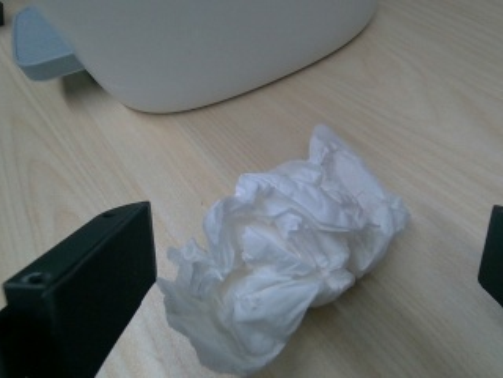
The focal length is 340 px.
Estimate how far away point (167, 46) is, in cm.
15.0
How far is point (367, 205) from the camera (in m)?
0.123
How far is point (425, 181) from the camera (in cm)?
14.6
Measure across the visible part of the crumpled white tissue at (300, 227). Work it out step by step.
Actual size ≈ 8.8 cm
Endpoints: (182, 334), (367, 168)
Size in pixels = √((367 − 182)² + (334 − 168)²) = 249 px
